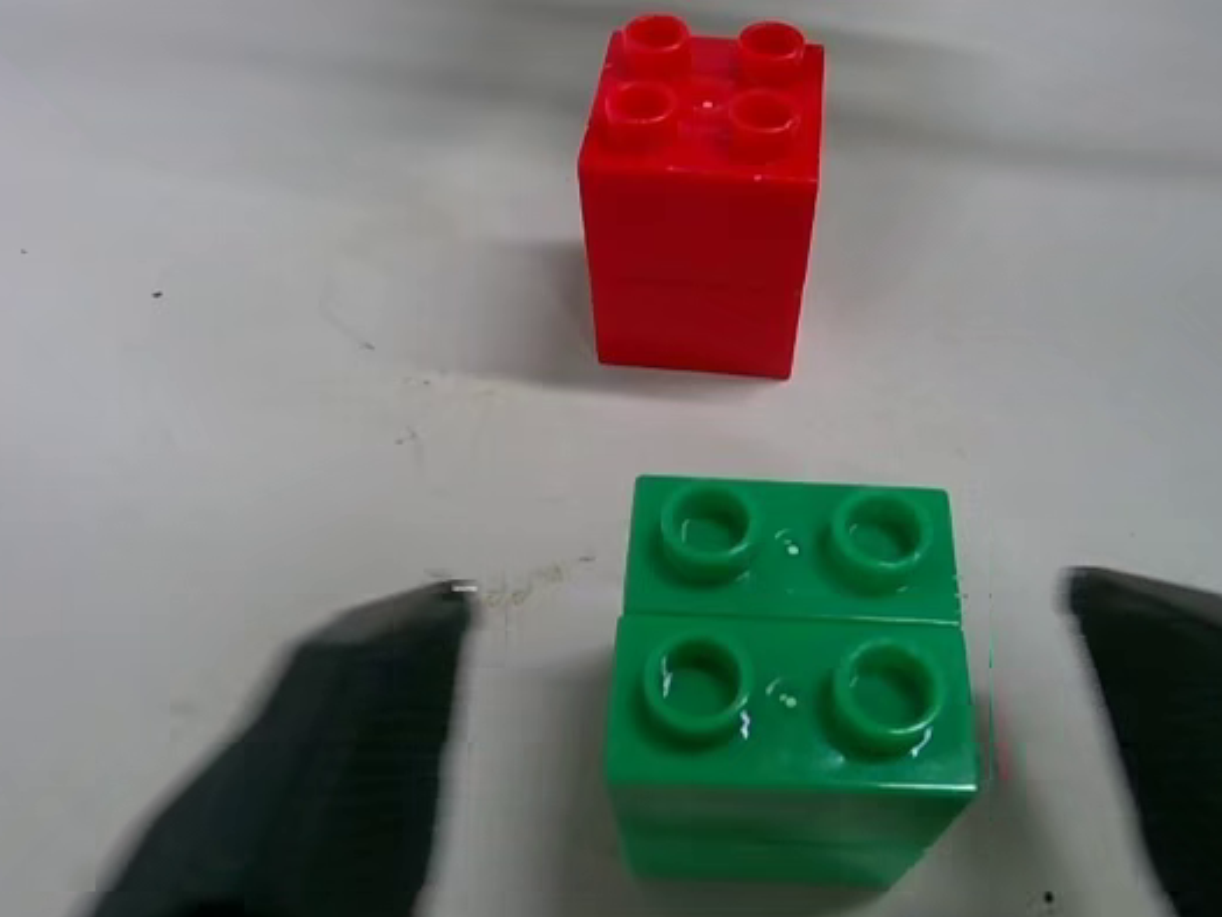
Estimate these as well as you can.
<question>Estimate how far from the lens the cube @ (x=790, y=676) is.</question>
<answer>About 82 millimeters</answer>
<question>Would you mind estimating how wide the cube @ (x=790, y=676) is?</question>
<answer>About 32 millimeters</answer>
